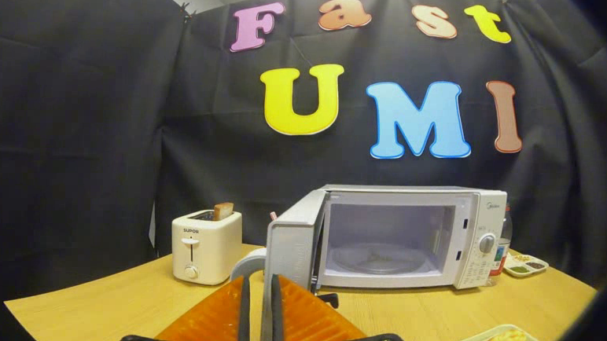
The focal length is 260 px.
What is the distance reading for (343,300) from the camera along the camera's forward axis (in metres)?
0.44

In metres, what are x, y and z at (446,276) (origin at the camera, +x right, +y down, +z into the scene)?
(0.312, 0.248, 0.439)

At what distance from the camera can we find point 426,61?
79.5 cm

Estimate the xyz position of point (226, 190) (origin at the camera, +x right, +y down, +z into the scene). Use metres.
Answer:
(-0.283, 0.085, 0.923)

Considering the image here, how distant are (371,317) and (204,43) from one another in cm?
131.6

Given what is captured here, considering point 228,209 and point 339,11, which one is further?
point 339,11

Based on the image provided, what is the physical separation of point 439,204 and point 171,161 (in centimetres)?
95.8

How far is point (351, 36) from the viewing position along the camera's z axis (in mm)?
889

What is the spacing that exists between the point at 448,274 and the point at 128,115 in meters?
1.12

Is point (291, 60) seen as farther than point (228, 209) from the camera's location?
Yes

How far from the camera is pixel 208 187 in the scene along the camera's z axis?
927 mm

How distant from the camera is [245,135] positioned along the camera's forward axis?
92.0cm

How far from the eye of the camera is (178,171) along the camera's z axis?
0.95 m

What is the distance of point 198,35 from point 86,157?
2.837 ft

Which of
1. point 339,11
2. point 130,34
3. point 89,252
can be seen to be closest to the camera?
point 89,252

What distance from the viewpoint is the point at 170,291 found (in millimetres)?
425

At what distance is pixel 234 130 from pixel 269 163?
20.0cm

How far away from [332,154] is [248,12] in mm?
902

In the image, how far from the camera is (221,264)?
0.50 meters

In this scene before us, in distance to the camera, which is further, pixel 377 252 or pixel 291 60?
pixel 291 60

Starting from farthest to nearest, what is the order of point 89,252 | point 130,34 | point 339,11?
point 339,11 > point 130,34 > point 89,252

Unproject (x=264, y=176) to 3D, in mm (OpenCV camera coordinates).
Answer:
(-136, 24, 901)

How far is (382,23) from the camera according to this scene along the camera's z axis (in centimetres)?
85.8
